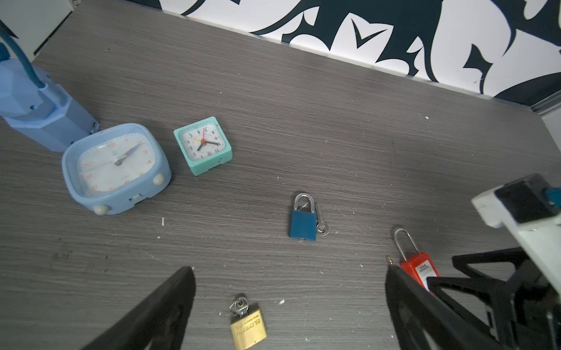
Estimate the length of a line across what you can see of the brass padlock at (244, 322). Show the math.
Real size ≈ 3.5 cm
Opposite edges: (230, 326), (262, 318)
Size in the image = √((262 - 230)² + (326 - 318)²) = 33 px
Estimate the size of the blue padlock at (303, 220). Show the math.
Real size ≈ 6.5 cm
Opposite edges: (302, 238), (307, 194)
Size in the image = √((307 - 302)² + (238 - 194)²) = 44 px
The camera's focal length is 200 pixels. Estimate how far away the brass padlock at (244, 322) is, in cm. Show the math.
Depth = focal length × real size / size in the image = 200 × 3.5 / 33 = 21.2 cm
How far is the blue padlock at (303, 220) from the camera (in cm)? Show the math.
Depth = focal length × real size / size in the image = 200 × 6.5 / 44 = 29.5 cm
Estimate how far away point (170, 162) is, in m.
0.280
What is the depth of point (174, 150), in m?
0.288
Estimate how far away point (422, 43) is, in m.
0.459
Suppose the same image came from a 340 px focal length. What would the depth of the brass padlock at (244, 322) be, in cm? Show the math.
Depth = focal length × real size / size in the image = 340 × 3.5 / 33 = 36.1 cm
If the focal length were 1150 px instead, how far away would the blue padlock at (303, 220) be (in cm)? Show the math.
Depth = focal length × real size / size in the image = 1150 × 6.5 / 44 = 169.9 cm
